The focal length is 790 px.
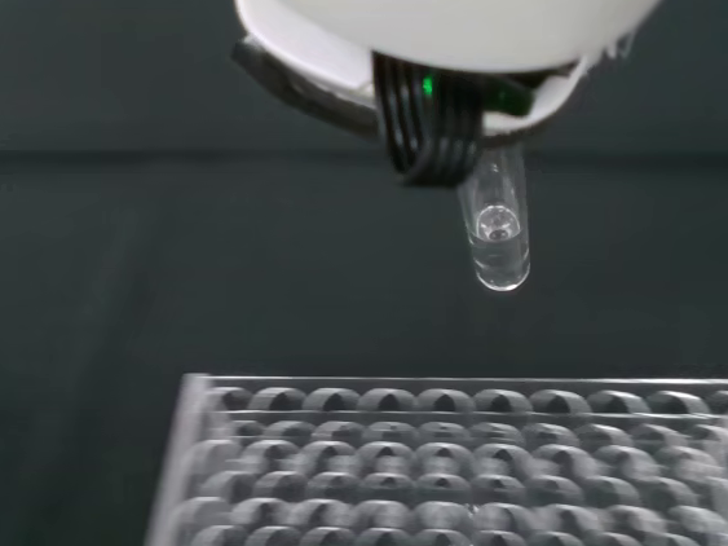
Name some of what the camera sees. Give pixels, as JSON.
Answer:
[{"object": "test tube", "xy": [501, 236]}, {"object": "clear plastic rack", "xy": [466, 467]}]

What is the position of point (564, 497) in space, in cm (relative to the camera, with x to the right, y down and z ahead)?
(9.4, 10.6, 37.8)

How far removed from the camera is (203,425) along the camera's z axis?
403mm

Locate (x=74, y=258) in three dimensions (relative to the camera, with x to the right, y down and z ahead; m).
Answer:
(-0.179, -0.009, 0.488)

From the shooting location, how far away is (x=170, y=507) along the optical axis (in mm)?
380

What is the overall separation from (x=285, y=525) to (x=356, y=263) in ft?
0.522

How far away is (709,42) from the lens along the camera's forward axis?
554 mm

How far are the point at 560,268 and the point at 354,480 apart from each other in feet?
0.562

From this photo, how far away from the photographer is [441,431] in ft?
1.317

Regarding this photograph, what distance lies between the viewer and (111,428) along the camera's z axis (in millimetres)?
420

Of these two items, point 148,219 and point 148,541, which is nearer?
point 148,541

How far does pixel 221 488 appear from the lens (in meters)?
0.390

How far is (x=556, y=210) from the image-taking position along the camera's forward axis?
1.580 feet

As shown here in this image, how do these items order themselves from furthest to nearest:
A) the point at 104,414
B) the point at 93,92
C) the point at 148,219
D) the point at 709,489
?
the point at 93,92, the point at 148,219, the point at 104,414, the point at 709,489

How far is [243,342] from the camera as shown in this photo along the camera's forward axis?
17.50 inches

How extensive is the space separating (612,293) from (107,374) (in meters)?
0.284

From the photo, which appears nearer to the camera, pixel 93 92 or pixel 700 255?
pixel 700 255

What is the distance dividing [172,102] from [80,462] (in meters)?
0.267
